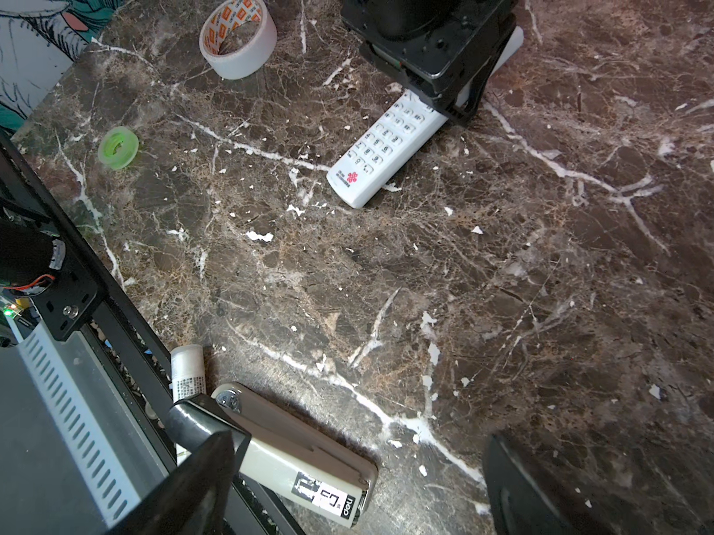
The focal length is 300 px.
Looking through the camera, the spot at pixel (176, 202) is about 34.1cm away.
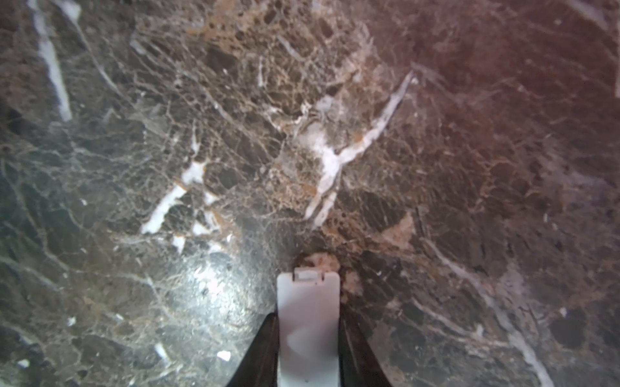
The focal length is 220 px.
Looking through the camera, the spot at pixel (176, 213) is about 9.4cm away.
